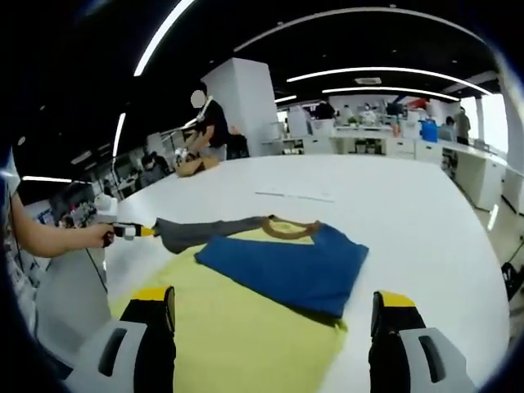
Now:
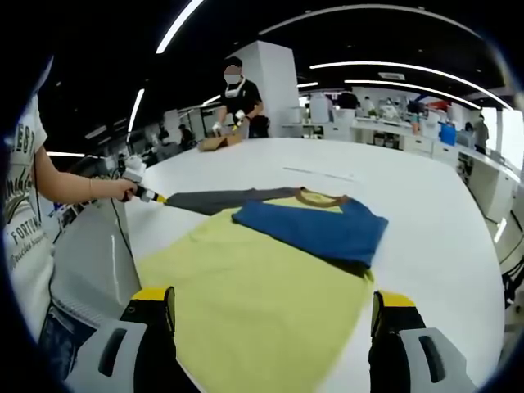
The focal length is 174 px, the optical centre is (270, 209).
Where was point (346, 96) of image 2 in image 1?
[323, 106]
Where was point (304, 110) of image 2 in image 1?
[283, 124]
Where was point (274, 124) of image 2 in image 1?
[253, 142]
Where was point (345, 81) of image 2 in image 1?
[323, 91]
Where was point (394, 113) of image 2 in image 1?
[373, 118]
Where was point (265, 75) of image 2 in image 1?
[242, 93]
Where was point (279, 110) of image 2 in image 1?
[257, 127]
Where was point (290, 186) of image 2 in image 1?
[259, 214]
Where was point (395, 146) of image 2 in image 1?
[377, 151]
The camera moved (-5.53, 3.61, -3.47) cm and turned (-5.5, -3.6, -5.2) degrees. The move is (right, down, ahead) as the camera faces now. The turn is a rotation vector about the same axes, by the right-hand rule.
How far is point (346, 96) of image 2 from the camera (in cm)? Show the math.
Same point in image 1: (323, 106)
Lens distortion: too large to triangulate
Depth ~ 353.8 cm
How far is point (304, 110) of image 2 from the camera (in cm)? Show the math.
Same point in image 1: (283, 124)
Lens distortion: too large to triangulate
Depth ~ 251.0 cm
